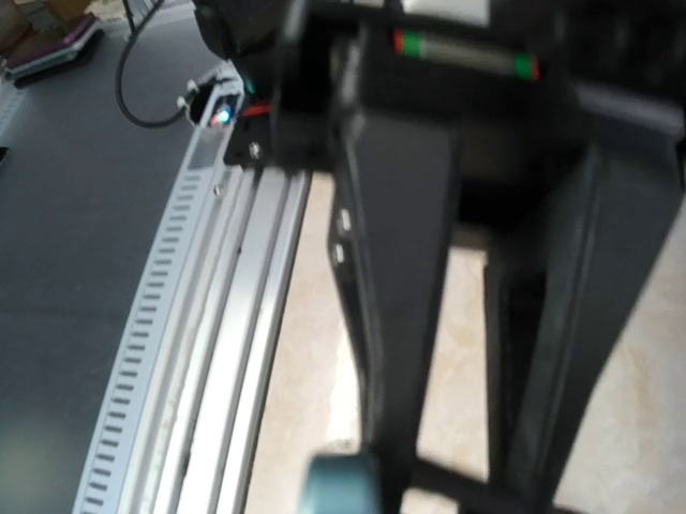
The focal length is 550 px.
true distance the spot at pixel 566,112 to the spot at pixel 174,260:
38.7 centimeters
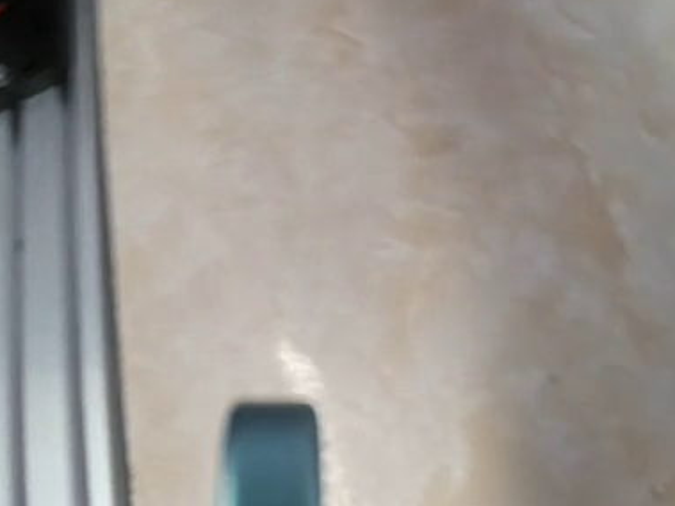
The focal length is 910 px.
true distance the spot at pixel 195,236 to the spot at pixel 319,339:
7.4 centimeters
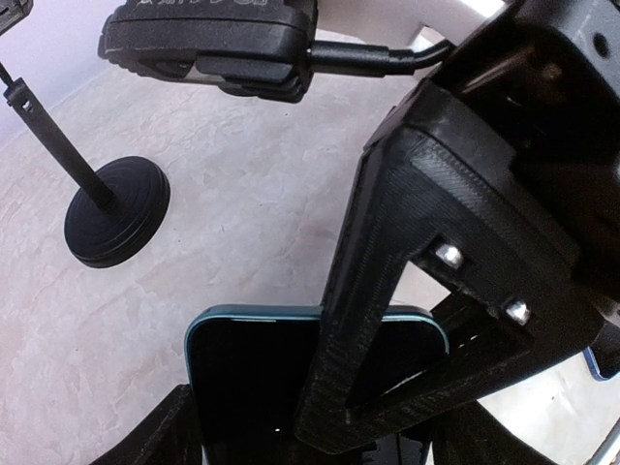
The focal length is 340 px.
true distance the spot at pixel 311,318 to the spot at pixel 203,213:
20.1 centimeters
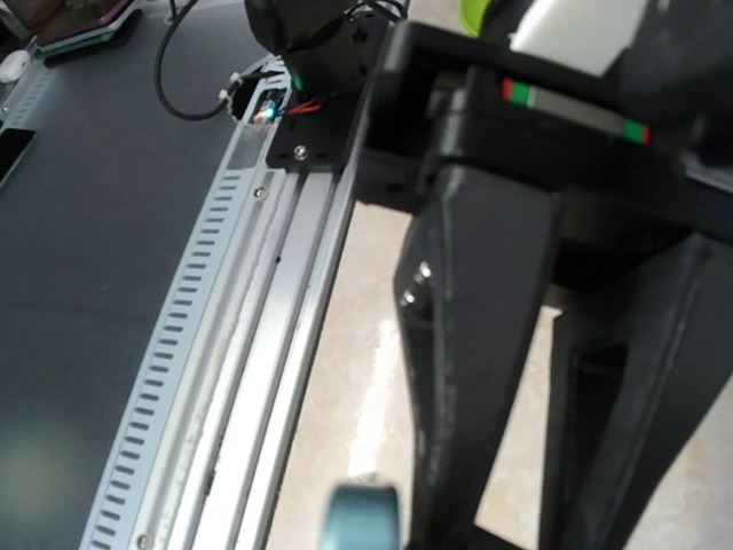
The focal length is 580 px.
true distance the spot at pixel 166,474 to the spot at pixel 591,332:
32.5 centimeters
